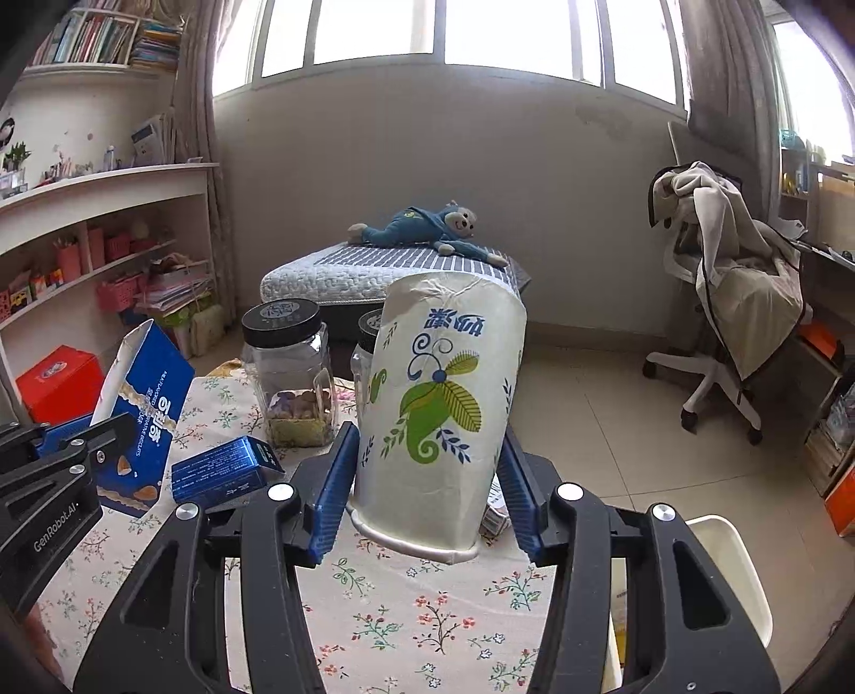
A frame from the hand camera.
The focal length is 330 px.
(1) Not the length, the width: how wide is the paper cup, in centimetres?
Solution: ~4.1 centimetres
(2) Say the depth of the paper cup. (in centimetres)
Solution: ~9.0 centimetres
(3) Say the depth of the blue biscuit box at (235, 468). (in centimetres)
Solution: ~28.6 centimetres
